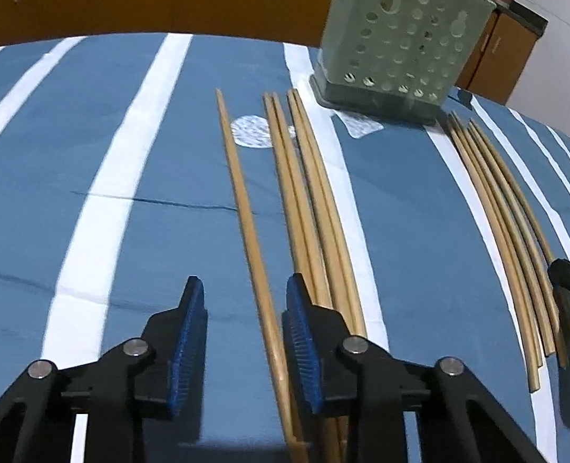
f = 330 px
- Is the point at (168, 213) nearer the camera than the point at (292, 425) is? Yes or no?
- no
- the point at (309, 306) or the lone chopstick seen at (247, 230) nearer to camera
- the point at (309, 306)
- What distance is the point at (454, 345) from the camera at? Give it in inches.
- 6.1in
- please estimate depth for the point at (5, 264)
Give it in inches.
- 4.8in
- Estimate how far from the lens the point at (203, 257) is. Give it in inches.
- 6.1in
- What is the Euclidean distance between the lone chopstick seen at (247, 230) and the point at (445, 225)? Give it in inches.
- 5.4in
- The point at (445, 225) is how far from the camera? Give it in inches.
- 8.2in
